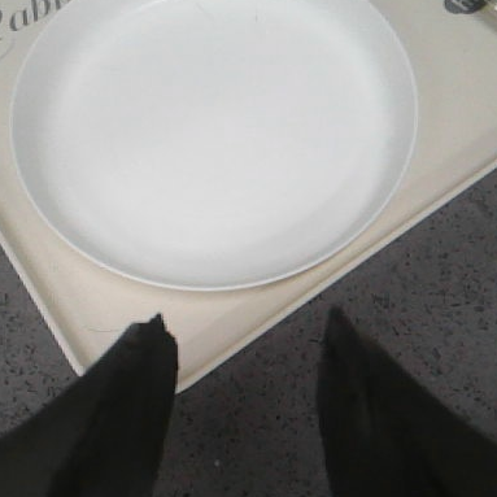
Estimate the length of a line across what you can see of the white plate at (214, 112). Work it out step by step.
Physical size ≈ 18.4 cm
Edge pixels: (12, 118), (415, 118)
Size in the image = 415 - 12 = 403 px
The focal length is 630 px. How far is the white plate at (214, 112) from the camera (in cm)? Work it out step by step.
Depth = focal length × physical size / size in the image = 630 × 18.4 / 403 = 28.8 cm
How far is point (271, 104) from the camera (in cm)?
31.1
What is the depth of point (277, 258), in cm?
27.6
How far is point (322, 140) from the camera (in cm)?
30.1
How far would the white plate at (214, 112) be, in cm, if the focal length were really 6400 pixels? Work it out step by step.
Depth = focal length × physical size / size in the image = 6400 × 18.4 / 403 = 292.2 cm
